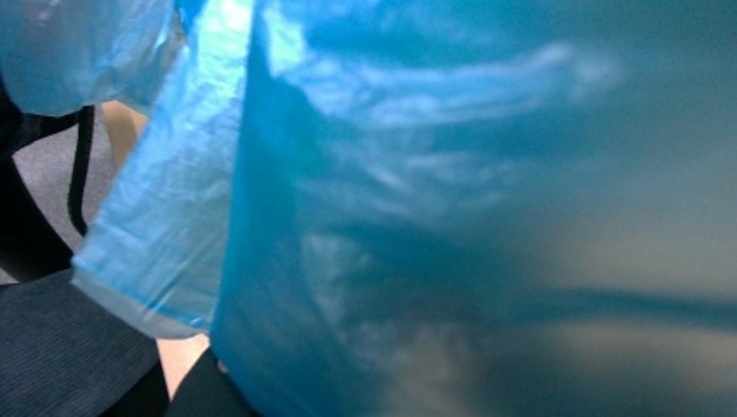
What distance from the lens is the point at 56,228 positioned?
1114 millimetres

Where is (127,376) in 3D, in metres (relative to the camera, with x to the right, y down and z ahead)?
(-0.171, 0.120, 0.267)

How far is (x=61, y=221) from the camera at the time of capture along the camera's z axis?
1127 mm

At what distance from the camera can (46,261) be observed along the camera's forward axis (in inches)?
16.82

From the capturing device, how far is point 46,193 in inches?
47.22

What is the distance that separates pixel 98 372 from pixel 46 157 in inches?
55.84

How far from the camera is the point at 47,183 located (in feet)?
4.022

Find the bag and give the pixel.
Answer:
(435, 216)

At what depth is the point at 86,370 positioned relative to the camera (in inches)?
10.40

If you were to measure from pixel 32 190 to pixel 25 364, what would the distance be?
1291 mm

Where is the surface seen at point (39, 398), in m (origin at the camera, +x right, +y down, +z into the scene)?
(-0.213, 0.124, 0.244)

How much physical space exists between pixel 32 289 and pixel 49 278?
0.50 inches

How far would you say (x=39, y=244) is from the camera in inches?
16.29

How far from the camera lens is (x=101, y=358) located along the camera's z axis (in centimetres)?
27.1
